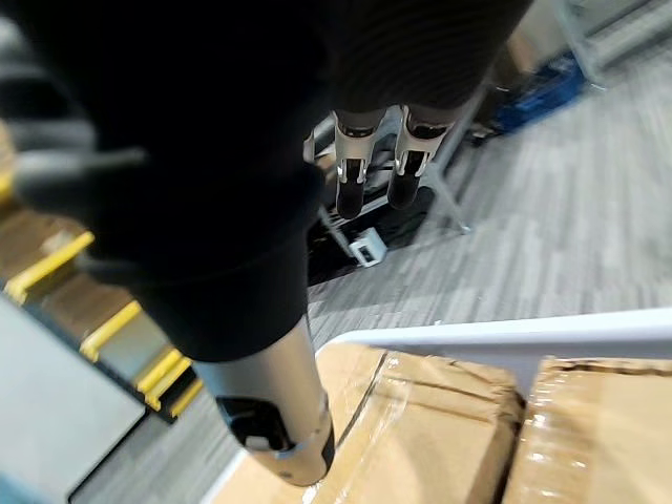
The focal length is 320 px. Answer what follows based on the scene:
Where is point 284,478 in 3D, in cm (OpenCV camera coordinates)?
(-1.4, 7.2, 10.7)

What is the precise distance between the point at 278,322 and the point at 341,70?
0.059 meters

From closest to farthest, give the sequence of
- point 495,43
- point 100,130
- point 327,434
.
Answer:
point 100,130
point 495,43
point 327,434

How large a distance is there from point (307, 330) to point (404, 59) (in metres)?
0.069

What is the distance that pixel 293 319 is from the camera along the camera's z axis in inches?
2.97

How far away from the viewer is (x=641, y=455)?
9.8 cm

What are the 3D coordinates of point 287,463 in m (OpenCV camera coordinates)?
(-0.012, 0.063, 0.100)

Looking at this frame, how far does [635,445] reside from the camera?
0.330 feet

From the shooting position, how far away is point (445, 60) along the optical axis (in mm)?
75

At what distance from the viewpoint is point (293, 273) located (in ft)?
0.225

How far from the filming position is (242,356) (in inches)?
2.81

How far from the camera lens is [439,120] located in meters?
0.109

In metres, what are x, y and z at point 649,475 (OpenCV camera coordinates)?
(0.098, 0.064, 0.092)

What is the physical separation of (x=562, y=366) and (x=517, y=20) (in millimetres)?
131

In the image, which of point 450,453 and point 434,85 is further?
point 450,453

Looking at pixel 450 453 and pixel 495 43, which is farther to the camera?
pixel 450 453

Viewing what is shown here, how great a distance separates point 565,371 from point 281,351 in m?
0.128

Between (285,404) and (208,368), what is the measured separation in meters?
0.023

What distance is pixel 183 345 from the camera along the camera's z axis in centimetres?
7.2

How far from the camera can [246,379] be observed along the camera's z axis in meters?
0.075

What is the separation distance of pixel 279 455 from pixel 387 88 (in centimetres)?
10.9

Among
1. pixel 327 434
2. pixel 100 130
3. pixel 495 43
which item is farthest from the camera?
pixel 327 434

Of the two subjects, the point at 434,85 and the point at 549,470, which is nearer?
the point at 434,85
